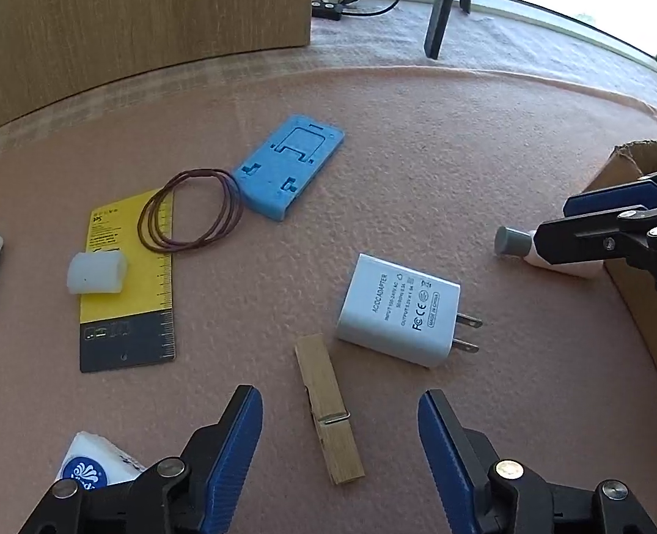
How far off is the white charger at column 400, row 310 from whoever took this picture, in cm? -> 14.7 centimeters
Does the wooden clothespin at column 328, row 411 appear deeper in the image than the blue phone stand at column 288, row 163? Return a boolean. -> false
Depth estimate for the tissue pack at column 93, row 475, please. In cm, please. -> 9.7 centimeters
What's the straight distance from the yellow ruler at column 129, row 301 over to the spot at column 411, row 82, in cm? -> 25.4 centimeters
